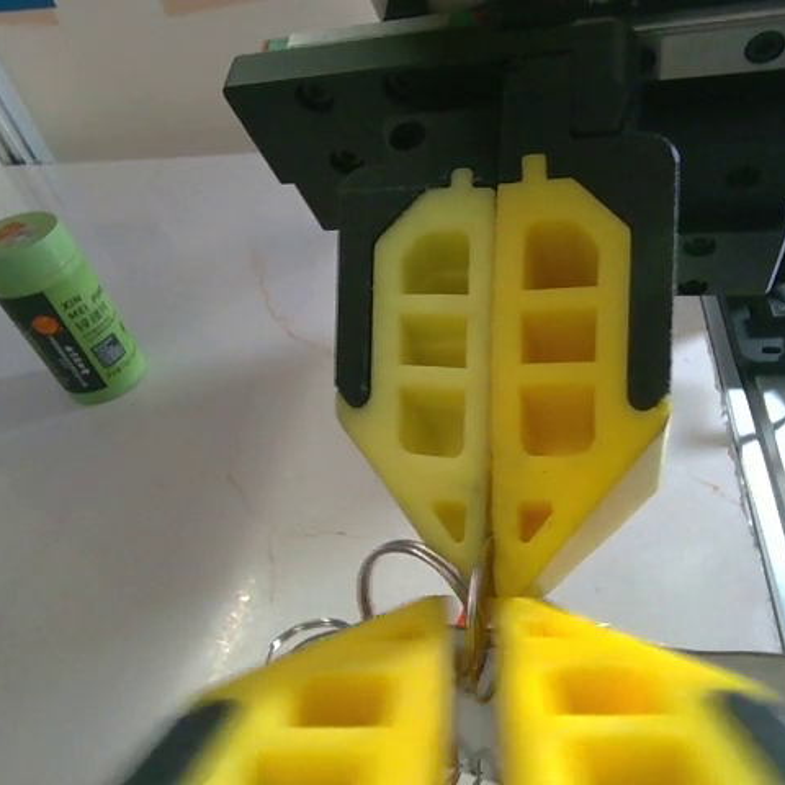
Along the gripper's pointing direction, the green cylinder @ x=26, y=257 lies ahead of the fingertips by 25.7 centimetres.
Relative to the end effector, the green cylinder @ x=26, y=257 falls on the left.
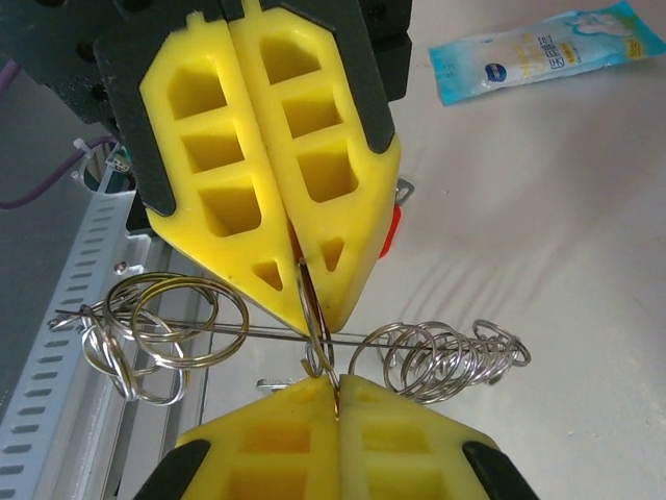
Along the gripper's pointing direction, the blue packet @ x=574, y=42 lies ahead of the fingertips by 31.3 centimetres.
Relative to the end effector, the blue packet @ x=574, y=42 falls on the right.
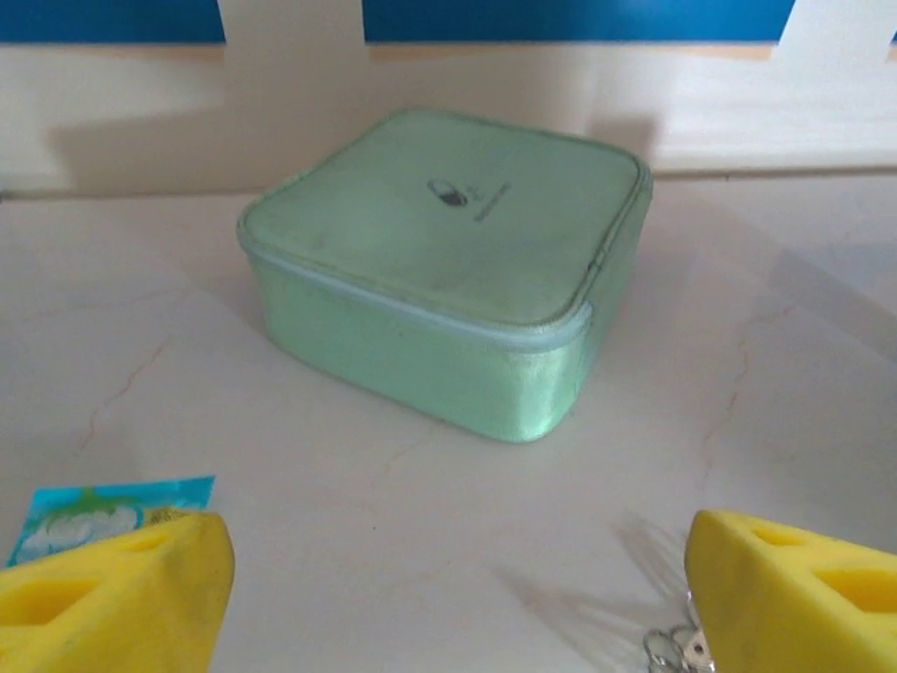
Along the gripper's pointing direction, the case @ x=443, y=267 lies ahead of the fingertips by 23.3 centimetres.
